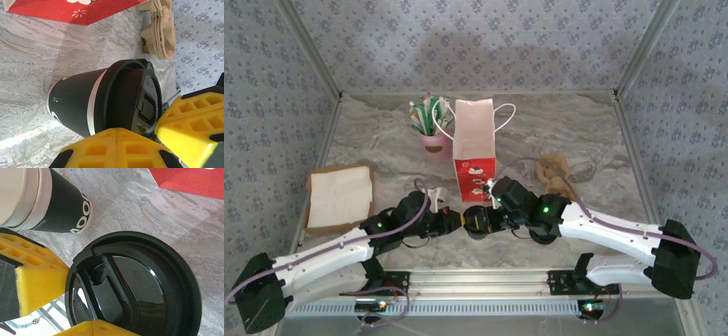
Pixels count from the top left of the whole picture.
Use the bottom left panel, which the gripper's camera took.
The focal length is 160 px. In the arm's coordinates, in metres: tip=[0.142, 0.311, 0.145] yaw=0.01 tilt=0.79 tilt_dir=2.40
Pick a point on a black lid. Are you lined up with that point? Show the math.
Black lid: at (132, 291)
Going straight down, the gripper lands at: (156, 299)
Error right in the picture ≈ 0.018 m (as if seen from straight overhead; perspective puts the point's pixel left of the landing spot)
Error up in the picture ≈ 0.021 m
Picture right, in the arm's axes = (cos(yaw), sin(yaw)) = (cos(0.01), sin(0.01)) = (1.000, 0.010)
Picture up, in the arm's axes = (-sin(yaw), cos(yaw)) = (-0.010, 1.000)
Move = error right × picture right + error up × picture up = 0.018 × (1.000, 0.010) + 0.021 × (-0.010, 1.000) = (0.018, 0.021) m
New position = tip + move = (0.142, 0.311) + (0.018, 0.021) = (0.160, 0.332) m
Length of the move = √(0.018² + 0.021²) = 0.028 m
Lined up (within 0.02 m)? 0.028 ≥ 0.02, so no
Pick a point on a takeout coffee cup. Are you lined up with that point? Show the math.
Takeout coffee cup: at (36, 204)
Going straight down, the gripper lands at: (156, 299)
Error right in the picture ≈ -0.077 m
Error up in the picture ≈ 0.103 m
Picture right, in the arm's axes = (cos(yaw), sin(yaw)) = (cos(0.01), sin(0.01)) = (1.000, 0.010)
Picture up, in the arm's axes = (-sin(yaw), cos(yaw)) = (-0.010, 1.000)
Move = error right × picture right + error up × picture up = -0.077 × (1.000, 0.010) + 0.103 × (-0.010, 1.000) = (-0.078, 0.102) m
New position = tip + move = (0.142, 0.311) + (-0.078, 0.102) = (0.064, 0.413) m
Length of the move = √((-0.078)² + 0.102²) = 0.128 m
Lined up (within 0.02 m)? 0.128 ≥ 0.02, so no
